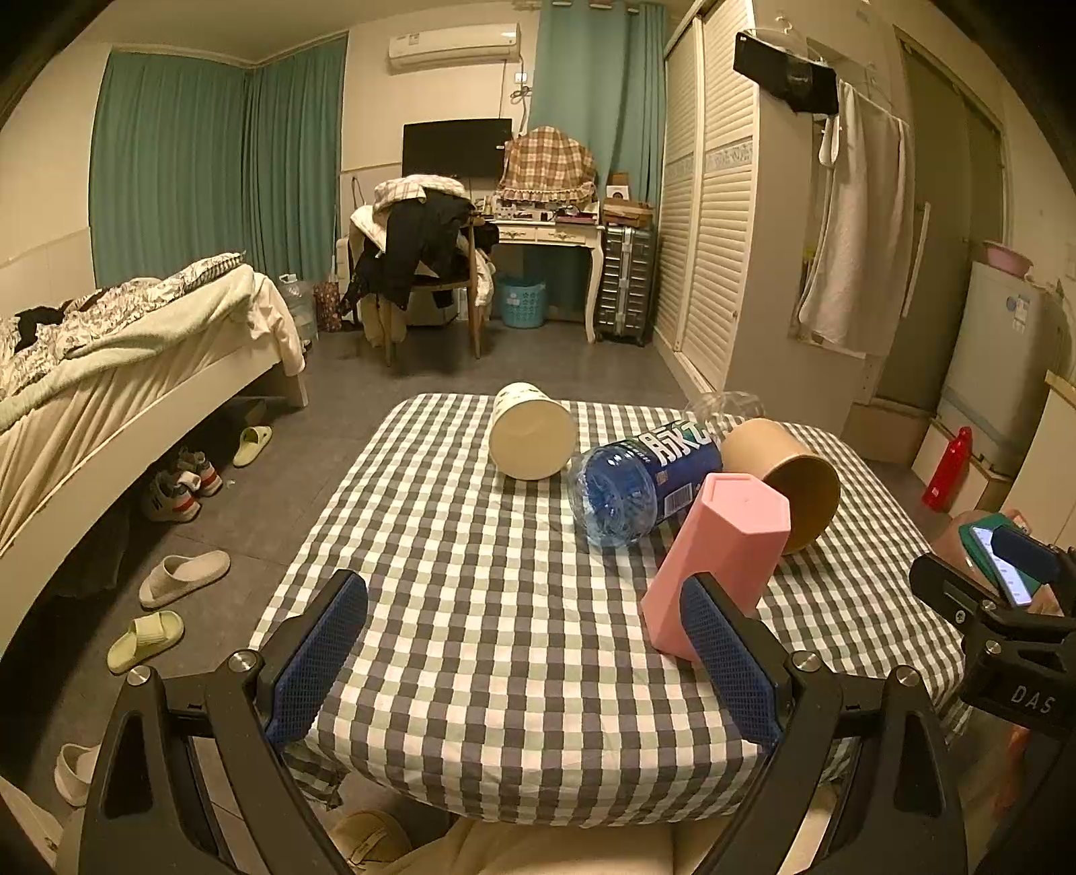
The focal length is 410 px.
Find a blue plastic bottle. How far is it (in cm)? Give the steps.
Position in the image: (629, 484)
Edges: (630, 438), (659, 522)
Size in pixels = √((659 − 630)² + (522 − 438)²) = 89 px
Real size ≈ 5.9 cm
Distance from the camera = focal length × real size ÷ size in pixels = 410 × 5.9 ÷ 89 = 27.2 cm
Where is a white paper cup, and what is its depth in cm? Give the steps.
Position in the image: (532, 433)
Edges: (525, 480), (540, 391)
Size in pixels = √((540 − 525)² + (480 − 391)²) = 90 px
Real size ≈ 7.4 cm
Distance from the camera = focal length × real size ÷ size in pixels = 410 × 7.4 ÷ 90 = 33.7 cm
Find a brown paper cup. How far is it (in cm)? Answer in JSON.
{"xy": [760, 447], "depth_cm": 27.3}
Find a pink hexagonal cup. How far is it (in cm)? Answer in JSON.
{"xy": [734, 533], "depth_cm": 16.3}
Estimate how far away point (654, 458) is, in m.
0.262
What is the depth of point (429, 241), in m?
1.422
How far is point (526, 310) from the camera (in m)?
2.484
